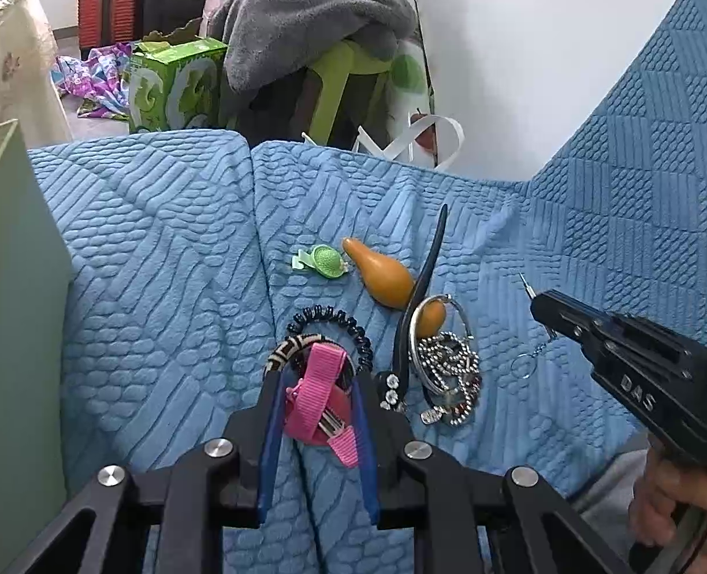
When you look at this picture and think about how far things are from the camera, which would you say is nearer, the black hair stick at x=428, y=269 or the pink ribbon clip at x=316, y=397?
The pink ribbon clip.
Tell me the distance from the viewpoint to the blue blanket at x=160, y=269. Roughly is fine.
20 cm.
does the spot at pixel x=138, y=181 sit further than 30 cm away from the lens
No.
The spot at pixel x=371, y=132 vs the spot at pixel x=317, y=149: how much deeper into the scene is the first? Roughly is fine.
44 cm.
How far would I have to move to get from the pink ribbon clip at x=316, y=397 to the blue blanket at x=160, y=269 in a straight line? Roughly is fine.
14 cm.
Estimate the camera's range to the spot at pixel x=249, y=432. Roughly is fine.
8 cm.
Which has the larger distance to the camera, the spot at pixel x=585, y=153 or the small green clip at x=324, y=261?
The spot at pixel x=585, y=153.
